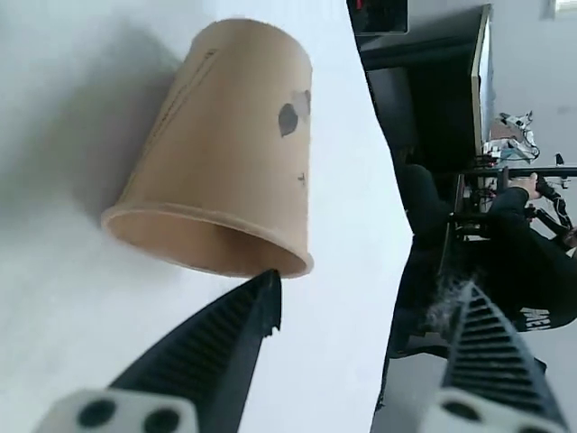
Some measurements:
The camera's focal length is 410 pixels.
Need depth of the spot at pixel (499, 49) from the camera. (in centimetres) 172.0 centimetres
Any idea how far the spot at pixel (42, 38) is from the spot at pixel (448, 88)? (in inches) 57.3 inches
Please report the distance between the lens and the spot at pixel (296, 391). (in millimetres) 288 millimetres
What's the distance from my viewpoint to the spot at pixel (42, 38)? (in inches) 5.0 inches
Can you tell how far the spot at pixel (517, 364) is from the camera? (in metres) 0.086 metres
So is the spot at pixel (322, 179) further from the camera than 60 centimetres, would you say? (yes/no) no
